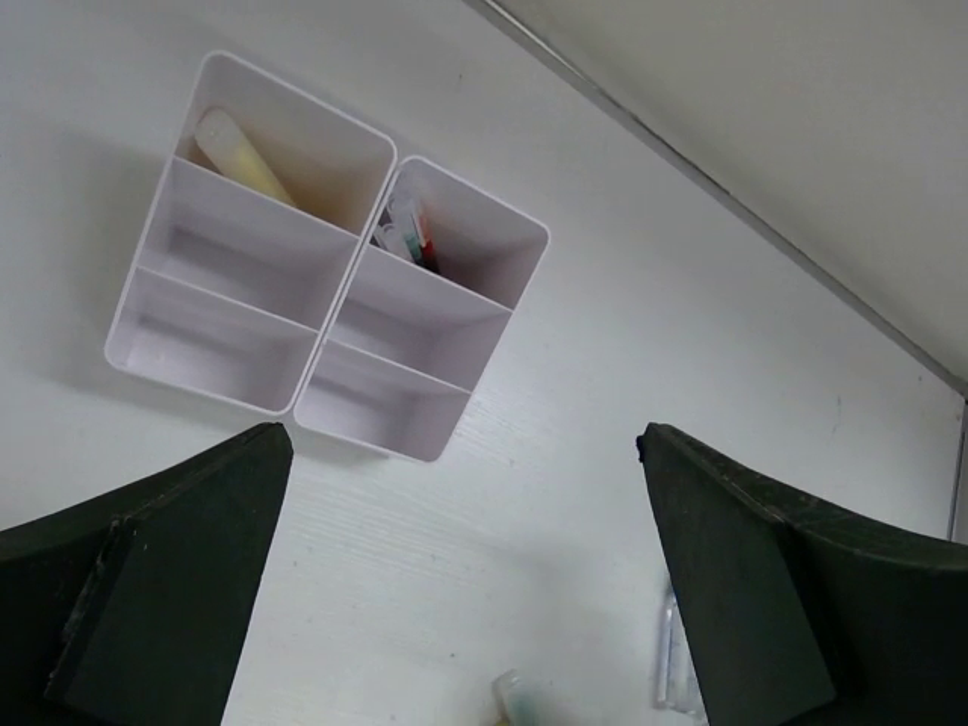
Input: Compared with the right side of the image, does the left side show more or less of the tray at <325, 257>?
Output: more
Input: If this photo were rotated 180 degrees, would the tray at <325, 257> end up left of centre?
Output: no
